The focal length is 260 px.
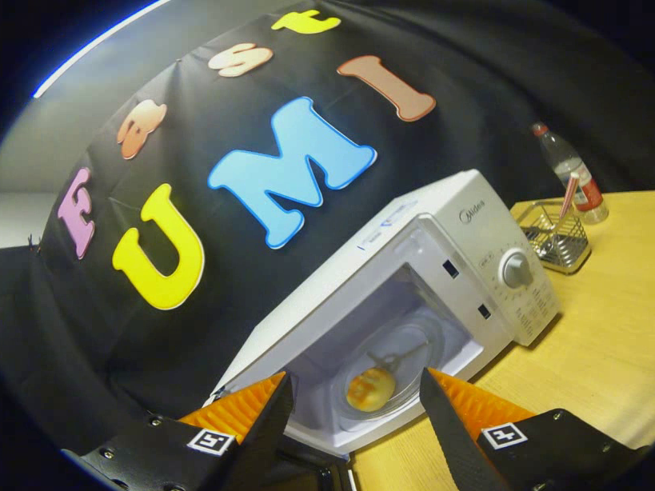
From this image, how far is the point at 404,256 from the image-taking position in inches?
8.26

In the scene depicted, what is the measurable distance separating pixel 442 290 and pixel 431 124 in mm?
557

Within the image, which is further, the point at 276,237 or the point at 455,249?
the point at 276,237

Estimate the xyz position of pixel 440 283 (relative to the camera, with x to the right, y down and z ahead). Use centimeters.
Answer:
(9.8, 3.6, 21.0)

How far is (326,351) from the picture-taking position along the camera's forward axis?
1.548 ft

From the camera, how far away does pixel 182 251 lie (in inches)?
24.04

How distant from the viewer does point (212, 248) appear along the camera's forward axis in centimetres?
61.0

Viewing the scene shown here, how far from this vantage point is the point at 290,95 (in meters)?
0.58

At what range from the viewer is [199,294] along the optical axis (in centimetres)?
60.6

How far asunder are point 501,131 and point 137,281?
3.663 ft

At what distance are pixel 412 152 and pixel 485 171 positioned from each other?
200 millimetres

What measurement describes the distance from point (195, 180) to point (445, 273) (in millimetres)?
641

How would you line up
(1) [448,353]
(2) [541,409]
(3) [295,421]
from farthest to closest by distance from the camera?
(1) [448,353]
(3) [295,421]
(2) [541,409]

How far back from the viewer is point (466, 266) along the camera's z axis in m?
0.21

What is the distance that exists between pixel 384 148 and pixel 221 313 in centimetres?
61.0

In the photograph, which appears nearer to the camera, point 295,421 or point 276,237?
point 295,421

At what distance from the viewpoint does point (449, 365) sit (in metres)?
0.27

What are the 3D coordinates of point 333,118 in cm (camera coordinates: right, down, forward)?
(0.5, -36.0, 57.6)

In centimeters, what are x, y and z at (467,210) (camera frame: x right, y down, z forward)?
(11.8, -3.7, 20.0)

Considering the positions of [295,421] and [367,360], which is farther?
[367,360]

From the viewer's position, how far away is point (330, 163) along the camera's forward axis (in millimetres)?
586

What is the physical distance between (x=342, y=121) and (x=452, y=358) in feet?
1.99

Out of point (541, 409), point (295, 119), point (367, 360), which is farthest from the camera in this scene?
point (295, 119)
